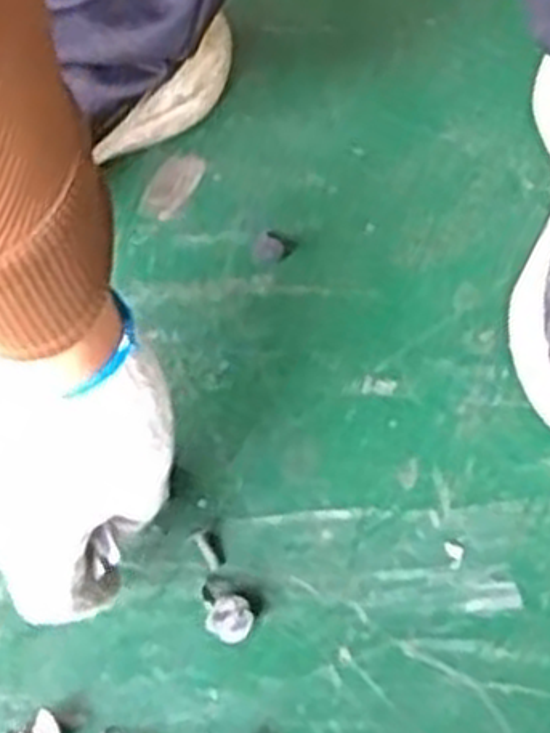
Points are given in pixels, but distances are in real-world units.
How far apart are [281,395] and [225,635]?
126 mm

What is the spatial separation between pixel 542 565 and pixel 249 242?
22.2 cm

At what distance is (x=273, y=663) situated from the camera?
0.544 meters

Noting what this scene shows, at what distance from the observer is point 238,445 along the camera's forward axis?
59.5 centimetres

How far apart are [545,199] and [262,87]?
177 millimetres

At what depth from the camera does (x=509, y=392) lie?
60.9 cm

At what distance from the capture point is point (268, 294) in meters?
0.641

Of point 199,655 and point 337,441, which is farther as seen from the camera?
point 337,441

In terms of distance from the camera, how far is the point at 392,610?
557 mm

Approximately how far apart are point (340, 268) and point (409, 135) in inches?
4.01

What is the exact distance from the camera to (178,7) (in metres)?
0.554

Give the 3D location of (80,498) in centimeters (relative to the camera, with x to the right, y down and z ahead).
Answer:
(-7.3, 4.8, 46.4)

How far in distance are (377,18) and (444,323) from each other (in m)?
0.225

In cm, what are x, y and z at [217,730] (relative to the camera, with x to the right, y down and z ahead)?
(-2.4, 14.8, 52.7)

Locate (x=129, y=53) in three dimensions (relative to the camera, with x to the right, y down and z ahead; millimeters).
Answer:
(-69, -148, 563)

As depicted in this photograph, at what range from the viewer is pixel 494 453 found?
593mm

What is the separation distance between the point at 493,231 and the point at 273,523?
20.6cm

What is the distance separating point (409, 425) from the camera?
0.603 m

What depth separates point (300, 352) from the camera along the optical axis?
0.625 metres
